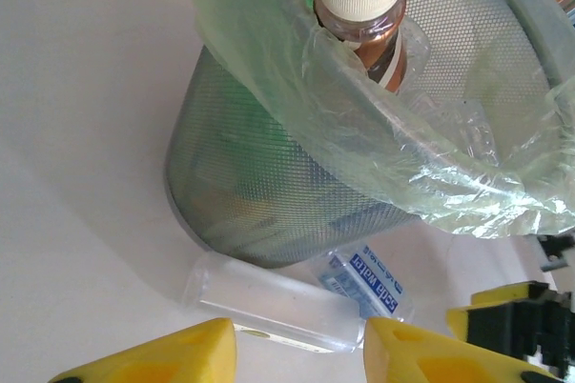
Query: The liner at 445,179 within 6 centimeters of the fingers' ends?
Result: no
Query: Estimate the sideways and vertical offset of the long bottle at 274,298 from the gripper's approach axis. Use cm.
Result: Move 2.2 centimeters left and 18.1 centimeters down.
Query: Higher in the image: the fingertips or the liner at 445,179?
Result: The liner at 445,179 is higher in the image.
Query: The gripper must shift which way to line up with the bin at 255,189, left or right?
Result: Looks like left.
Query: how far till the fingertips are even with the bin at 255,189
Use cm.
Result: Around 17.1 centimeters to go.
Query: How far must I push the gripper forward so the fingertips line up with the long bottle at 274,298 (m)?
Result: About 0.224 meters, forward only.
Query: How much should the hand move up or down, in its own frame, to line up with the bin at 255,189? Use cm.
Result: Move the gripper 3.7 centimeters down.
